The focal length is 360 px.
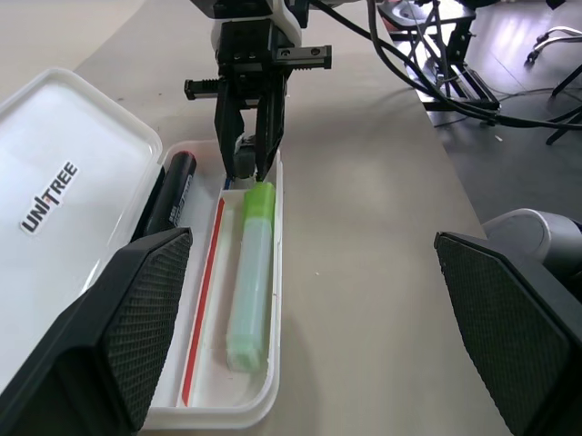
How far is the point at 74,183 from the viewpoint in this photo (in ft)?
0.701

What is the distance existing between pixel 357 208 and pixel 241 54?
126 mm

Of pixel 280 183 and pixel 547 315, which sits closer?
pixel 547 315

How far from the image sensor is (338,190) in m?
0.263

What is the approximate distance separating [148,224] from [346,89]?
0.820 ft

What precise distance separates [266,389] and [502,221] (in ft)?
1.180

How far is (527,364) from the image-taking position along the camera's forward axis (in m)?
0.065

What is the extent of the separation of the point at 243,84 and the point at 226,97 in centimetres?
1.6

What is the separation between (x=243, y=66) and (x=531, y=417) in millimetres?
222

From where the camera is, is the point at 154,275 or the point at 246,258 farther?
the point at 246,258

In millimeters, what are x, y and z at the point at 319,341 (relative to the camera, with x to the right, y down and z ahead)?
(15, 63, 184)

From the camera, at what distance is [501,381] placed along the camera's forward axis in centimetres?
7.2

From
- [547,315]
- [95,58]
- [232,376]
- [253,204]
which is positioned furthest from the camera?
[95,58]

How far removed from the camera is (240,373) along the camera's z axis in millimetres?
172

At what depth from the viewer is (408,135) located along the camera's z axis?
0.313 metres

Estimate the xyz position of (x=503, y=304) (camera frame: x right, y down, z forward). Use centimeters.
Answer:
(4.3, 1.7, 7.2)

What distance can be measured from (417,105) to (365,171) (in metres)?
0.122

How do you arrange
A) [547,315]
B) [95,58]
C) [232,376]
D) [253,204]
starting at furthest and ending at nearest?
[95,58] → [253,204] → [232,376] → [547,315]

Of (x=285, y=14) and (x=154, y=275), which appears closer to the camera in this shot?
(x=154, y=275)

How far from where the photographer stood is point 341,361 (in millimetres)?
176

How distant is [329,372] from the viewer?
173 mm

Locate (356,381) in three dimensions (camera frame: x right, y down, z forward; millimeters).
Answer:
(31, 77, 169)

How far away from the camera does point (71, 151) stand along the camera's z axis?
0.727ft
